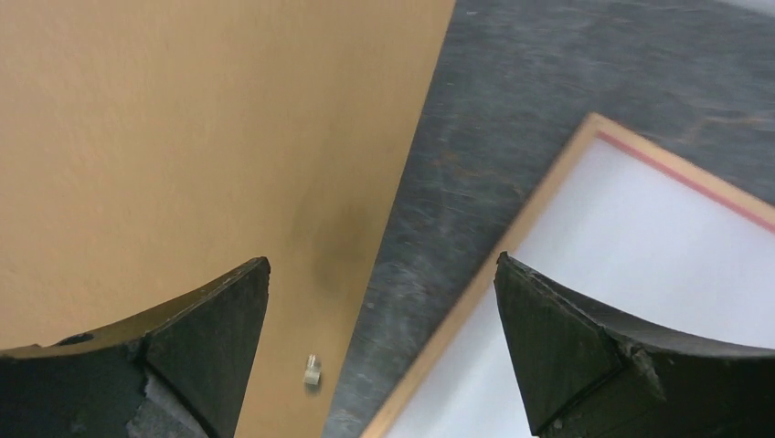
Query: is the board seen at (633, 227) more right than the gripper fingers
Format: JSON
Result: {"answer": true}
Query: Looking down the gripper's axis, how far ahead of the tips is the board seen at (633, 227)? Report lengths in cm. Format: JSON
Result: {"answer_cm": 15.2}
